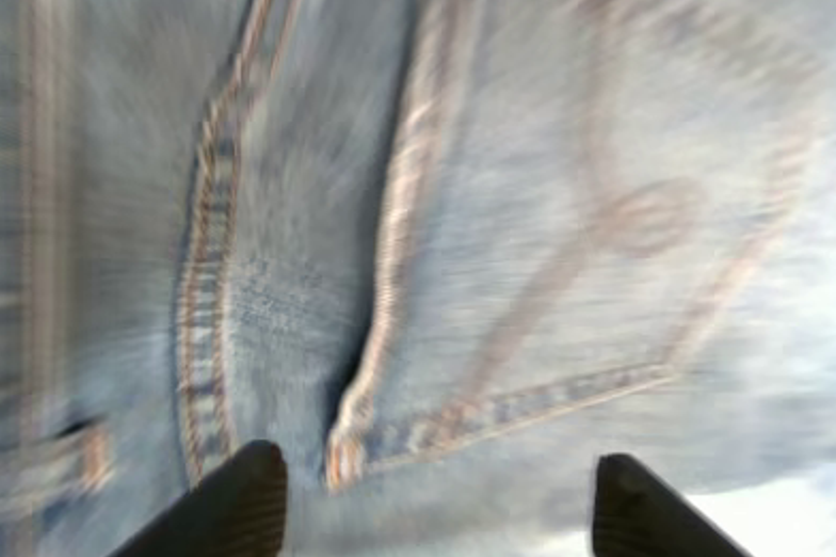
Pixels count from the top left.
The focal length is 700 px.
The gap between the jaw tips and the denim at (429, 165) is about 10.8 centimeters.
